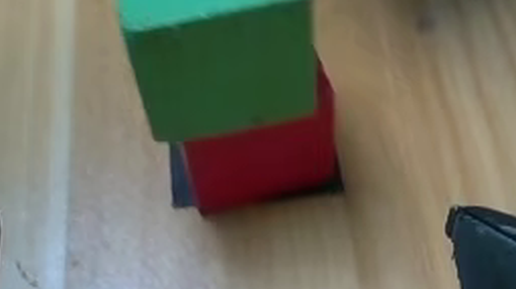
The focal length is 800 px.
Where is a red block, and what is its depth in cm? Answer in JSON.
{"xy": [288, 156], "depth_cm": 21.5}
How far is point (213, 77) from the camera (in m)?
0.180
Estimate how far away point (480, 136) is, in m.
0.227
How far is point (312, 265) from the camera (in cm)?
21.4
